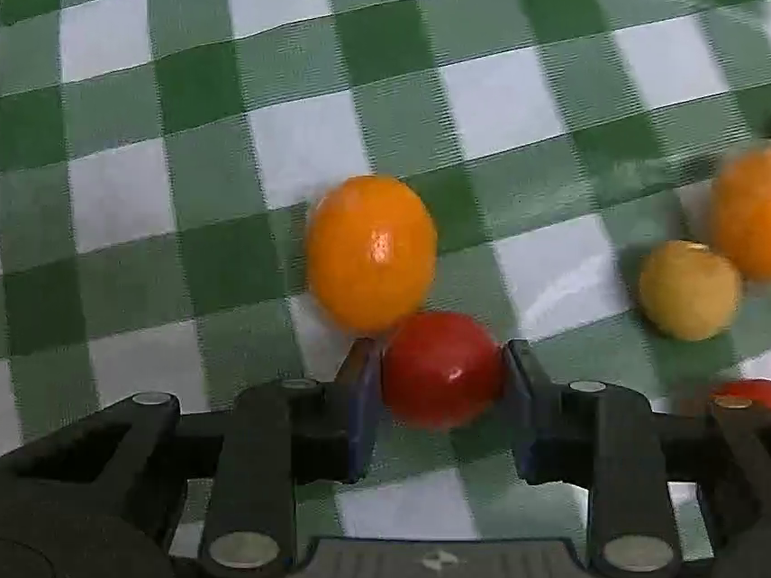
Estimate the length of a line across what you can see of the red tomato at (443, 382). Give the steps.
True size ≈ 2.6 cm
Edge pixels: (443, 311), (443, 428)
Size in the image = 428 − 311 = 117 px
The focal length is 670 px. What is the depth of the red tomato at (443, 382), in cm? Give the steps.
Depth = focal length × true size ÷ size in the image = 670 × 2.6 ÷ 117 = 14.9 cm
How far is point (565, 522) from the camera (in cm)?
15.9
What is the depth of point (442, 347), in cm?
13.8
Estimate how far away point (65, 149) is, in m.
0.186
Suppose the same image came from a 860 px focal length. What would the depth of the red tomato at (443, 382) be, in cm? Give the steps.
Depth = focal length × true size ÷ size in the image = 860 × 2.6 ÷ 117 = 19.1 cm
